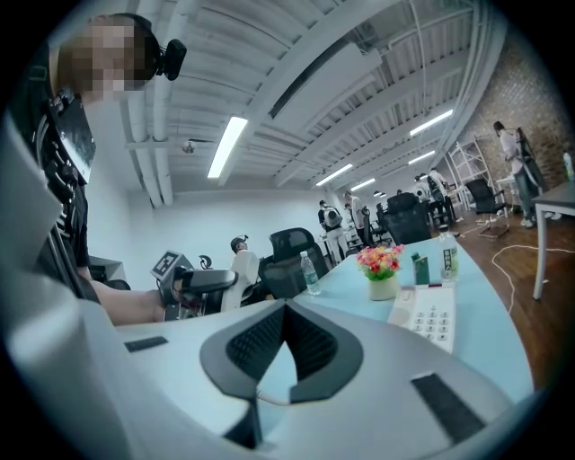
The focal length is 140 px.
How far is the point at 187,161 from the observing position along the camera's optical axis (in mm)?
2110

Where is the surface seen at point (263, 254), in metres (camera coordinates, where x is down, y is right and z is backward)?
(0.620, -0.598, -3.223)

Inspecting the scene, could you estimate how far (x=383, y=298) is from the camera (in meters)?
0.38

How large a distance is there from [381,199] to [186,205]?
6098 millimetres

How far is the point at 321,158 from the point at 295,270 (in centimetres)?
378.4

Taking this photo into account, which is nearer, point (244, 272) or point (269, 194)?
point (244, 272)

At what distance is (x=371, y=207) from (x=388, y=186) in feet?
3.37

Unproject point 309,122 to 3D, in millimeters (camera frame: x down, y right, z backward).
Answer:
(-1722, 341, -1850)

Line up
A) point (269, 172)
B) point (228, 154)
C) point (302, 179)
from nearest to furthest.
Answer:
point (228, 154) → point (269, 172) → point (302, 179)

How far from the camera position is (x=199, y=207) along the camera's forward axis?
8.750 feet

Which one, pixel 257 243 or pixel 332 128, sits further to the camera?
pixel 257 243

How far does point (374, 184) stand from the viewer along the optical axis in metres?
4.64

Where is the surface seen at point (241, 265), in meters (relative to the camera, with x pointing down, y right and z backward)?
(0.059, -0.077, -0.210)

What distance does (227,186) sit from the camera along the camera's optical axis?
3109 mm

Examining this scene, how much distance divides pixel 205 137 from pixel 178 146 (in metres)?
0.50

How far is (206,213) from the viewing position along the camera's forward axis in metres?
2.73

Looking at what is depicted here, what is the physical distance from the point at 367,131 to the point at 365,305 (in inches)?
159.66

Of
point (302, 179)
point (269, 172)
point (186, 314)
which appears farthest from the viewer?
point (302, 179)

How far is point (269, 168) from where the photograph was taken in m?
3.44

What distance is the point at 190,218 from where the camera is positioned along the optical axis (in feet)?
8.25

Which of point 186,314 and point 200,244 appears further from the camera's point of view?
point 200,244

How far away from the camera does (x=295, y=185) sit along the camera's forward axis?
4317mm

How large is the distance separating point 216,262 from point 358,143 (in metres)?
4.80
